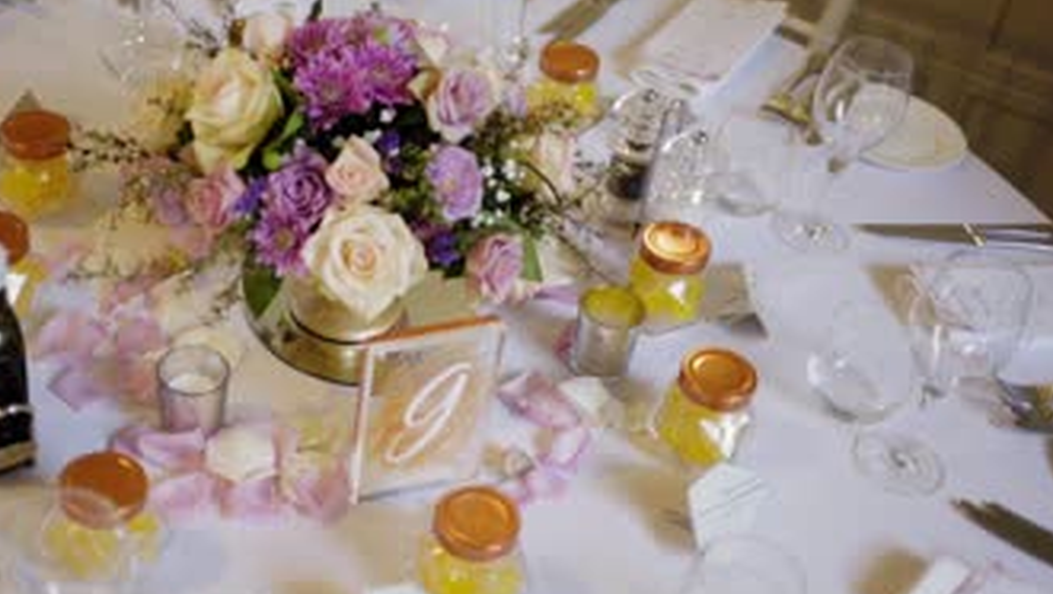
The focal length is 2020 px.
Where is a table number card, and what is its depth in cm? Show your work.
Location: (425, 407)
Edge pixels: (368, 496), (489, 317)
Span in the image = sqrt((489 - 368)^2 + (496 - 317)^2) = 216 px
True span: about 14.1 cm
Distance = focal length * true span / span in the image = 2020 * 14.1 / 216 = 131.9 cm
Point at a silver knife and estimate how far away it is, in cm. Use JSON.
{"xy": [978, 234], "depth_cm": 163.2}
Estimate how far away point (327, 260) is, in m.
1.29
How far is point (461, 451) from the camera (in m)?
1.35
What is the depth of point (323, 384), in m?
1.42
